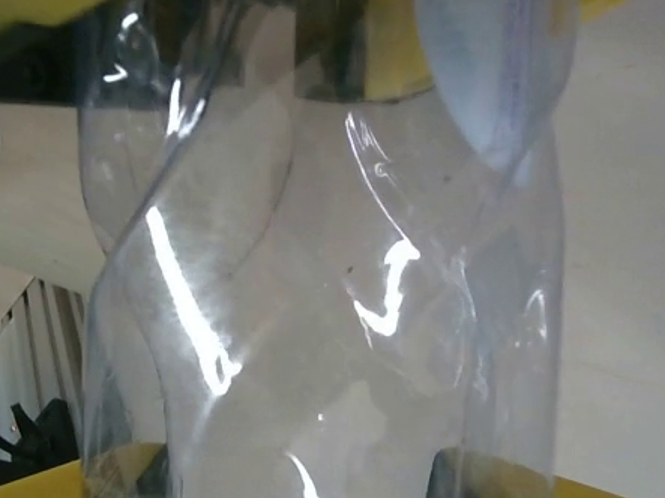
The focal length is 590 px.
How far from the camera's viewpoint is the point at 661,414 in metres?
0.218

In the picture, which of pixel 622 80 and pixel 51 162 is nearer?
pixel 622 80

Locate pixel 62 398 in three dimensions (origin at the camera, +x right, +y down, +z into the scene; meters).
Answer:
(-0.233, 0.129, 0.491)

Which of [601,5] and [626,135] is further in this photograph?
[626,135]

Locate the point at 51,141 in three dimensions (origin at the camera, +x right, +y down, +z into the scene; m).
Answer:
(-0.159, -0.061, 0.326)

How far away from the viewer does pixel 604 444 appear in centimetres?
22.5

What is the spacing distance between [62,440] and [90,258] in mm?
161

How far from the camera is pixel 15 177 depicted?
329 millimetres

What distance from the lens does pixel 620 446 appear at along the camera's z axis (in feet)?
0.726

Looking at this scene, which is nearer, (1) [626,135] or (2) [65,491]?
(2) [65,491]

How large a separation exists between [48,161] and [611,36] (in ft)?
1.024

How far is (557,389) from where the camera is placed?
241 mm

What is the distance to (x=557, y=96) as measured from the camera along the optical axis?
0.308 m

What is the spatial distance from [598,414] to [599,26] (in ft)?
0.675

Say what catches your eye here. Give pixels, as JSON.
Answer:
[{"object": "bottle", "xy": [315, 356]}]

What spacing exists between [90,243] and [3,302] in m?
0.343

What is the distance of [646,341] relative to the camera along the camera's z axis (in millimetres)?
233

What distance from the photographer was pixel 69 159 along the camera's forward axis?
0.336 metres
